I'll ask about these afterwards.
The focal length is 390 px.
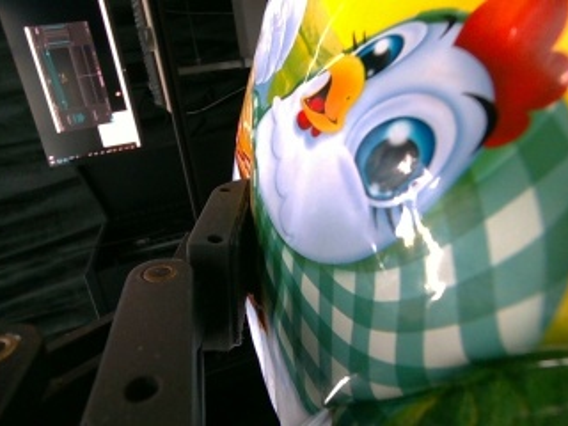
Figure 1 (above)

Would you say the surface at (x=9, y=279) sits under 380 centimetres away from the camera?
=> yes
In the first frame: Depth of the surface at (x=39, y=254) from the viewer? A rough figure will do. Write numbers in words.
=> two hundred six centimetres
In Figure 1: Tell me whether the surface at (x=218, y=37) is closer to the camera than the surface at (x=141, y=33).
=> no
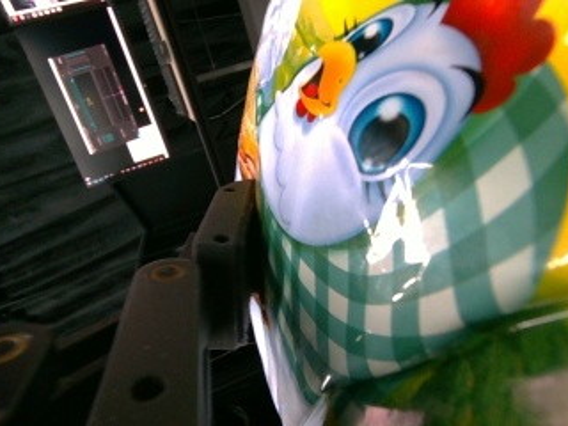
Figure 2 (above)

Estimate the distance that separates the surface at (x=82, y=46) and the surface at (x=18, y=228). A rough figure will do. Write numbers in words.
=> one hundred five centimetres
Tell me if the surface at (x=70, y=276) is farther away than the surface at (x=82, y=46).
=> yes
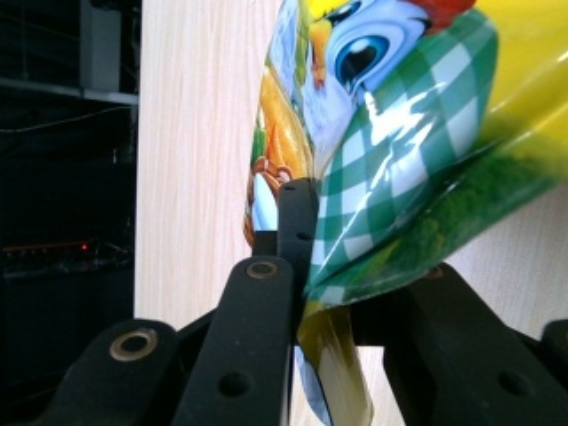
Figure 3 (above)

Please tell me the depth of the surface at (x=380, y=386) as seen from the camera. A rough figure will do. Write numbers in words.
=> twenty-four centimetres
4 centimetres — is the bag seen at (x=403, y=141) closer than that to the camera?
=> no
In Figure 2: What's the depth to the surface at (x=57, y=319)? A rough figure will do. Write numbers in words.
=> two hundred eighteen centimetres
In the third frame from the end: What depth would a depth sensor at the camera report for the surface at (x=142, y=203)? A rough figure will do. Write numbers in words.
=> one hundred eighty-seven centimetres
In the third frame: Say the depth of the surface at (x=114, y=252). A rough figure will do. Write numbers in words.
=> one hundred ninety-two centimetres
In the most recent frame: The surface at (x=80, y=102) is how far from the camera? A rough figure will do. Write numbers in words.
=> one hundred seventy centimetres
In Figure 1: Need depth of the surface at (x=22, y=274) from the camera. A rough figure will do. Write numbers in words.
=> two hundred six centimetres
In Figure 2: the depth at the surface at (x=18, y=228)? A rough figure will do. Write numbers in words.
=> two hundred three centimetres
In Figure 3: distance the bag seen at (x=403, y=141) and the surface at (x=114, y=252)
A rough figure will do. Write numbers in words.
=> two hundred six centimetres
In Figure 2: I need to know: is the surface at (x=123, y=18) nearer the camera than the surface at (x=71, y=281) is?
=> yes
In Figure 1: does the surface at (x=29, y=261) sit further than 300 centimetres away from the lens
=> no
